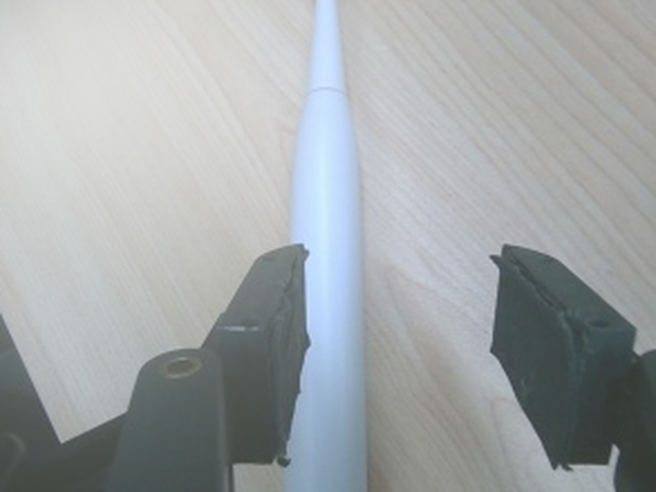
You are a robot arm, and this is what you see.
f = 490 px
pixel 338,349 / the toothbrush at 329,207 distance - 46 mm
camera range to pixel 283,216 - 184 mm
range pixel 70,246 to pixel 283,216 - 83 mm
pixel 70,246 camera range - 193 mm
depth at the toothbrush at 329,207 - 160 mm
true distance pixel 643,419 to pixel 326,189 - 117 mm
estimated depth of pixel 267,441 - 74 mm
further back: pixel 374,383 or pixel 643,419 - pixel 374,383
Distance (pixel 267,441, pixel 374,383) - 92 mm
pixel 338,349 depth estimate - 149 mm
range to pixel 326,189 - 161 mm
